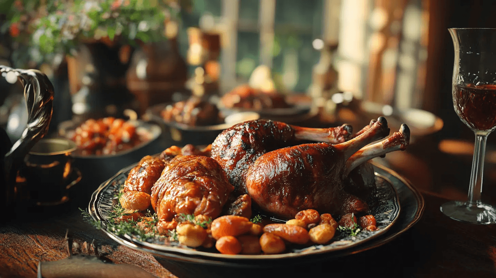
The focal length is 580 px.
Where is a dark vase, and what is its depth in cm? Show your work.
Position in the image: (100, 80)
Opposite edges: (99, 117), (101, 43)
Size in pixels = √((101 - 99)² + (117 - 43)²) = 74 px
Real size ≈ 14.8 cm
Distance = focal length × real size / size in pixels = 580 × 14.8 / 74 = 116.0 cm
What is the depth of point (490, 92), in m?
0.645
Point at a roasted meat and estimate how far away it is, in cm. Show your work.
Position in the image: (318, 173)
Opposite edges: (252, 197), (408, 138)
Size in pixels = √((408 - 252)² + (197 - 138)²) = 167 px
Real size ≈ 18.0 cm
Distance = focal length × real size / size in pixels = 580 × 18.0 / 167 = 62.5 cm
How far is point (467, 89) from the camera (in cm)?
65.9
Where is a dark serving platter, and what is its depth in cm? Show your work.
Position in the image: (331, 249)
Opposite edges: (108, 234), (418, 217)
Size in pixels = √((418 - 108)² + (234 - 217)²) = 310 px
Real size ≈ 31.1 cm
Distance = focal length × real size / size in pixels = 580 × 31.1 / 310 = 58.2 cm
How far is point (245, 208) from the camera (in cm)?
59.7
